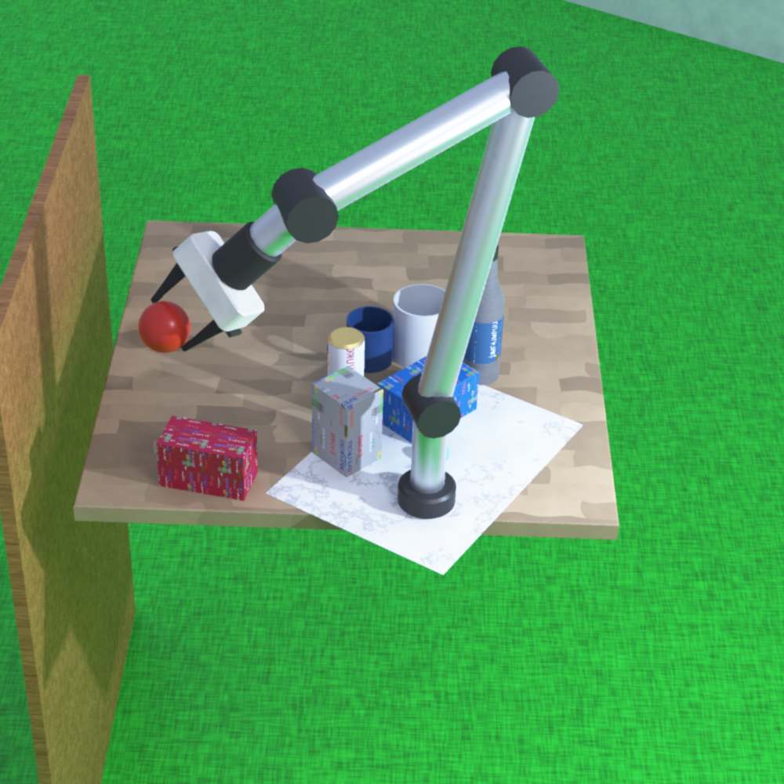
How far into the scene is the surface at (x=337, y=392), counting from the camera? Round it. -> 2.5 m
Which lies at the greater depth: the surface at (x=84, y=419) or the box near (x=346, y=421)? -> The surface at (x=84, y=419)
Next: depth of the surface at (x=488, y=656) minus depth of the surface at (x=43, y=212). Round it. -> 1.0 m
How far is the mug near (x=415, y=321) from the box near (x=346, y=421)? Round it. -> 0.3 m
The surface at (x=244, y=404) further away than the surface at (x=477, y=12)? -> No
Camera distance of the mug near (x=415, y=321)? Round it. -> 2.7 m
